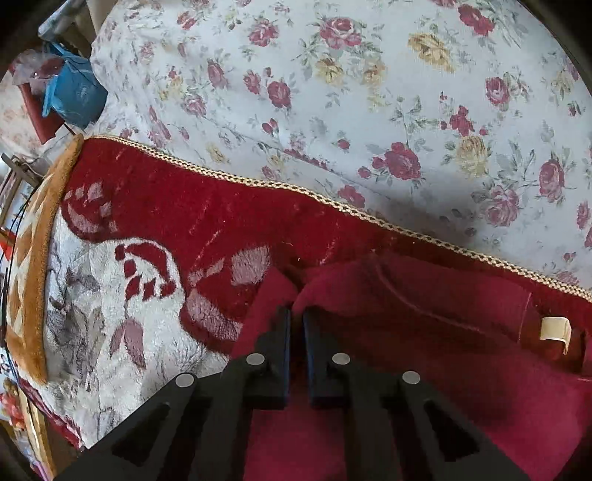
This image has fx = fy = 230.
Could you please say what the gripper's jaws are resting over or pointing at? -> The dark red garment.
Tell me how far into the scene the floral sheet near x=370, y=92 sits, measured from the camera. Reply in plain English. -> It's 11.0 centimeters away.
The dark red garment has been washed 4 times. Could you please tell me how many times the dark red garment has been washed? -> 4 times.
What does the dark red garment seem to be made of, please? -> It seems to be made of soft woven or knitted fabric.
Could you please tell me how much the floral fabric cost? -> I'm sorry, but the photo doesn't show what the floral fabric cost.
